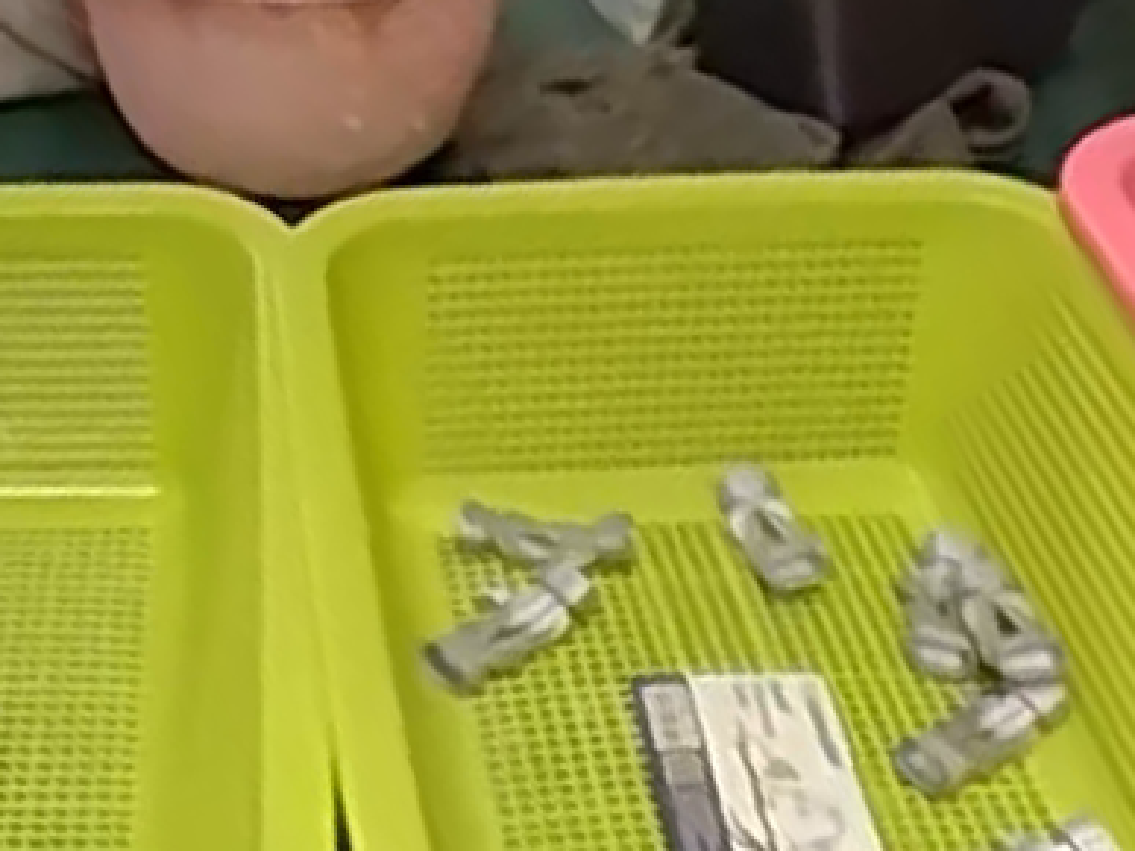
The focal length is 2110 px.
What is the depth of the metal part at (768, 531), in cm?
49.9
